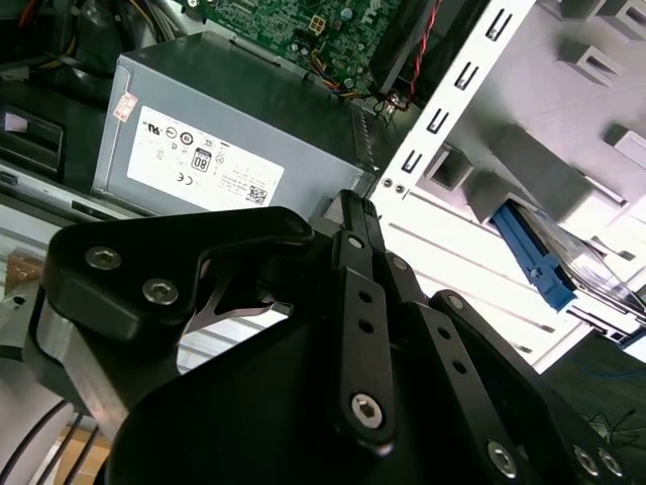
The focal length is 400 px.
Q1. Find the distance between the disk @ <581, 278> and point <490, 140>.
A1. 14.6 centimeters

Q2. What's the depth of the disk @ <581, 278> in this frame?
A2. 26.7 centimeters

Q3. camera to point <21, 46> distance pls
A3. 28.6 centimeters

Q4. How much further from the camera does point <436, 268> appear to be than point <494, 391>?
A4. 33.9 centimeters

Q5. Is point <490, 140> farther from the camera than point <336, 359>, or is it the other way around?
A5. Point <490, 140>

Q6. Estimate how far from the lens point <136, 324> is.
A6. 6.8 centimeters

Q7. i need the depth for point <127, 256>
A7. 7.9 centimeters

Q8. How far do you reckon point <127, 256> is from point <136, 324>?
A8. 1.7 centimeters

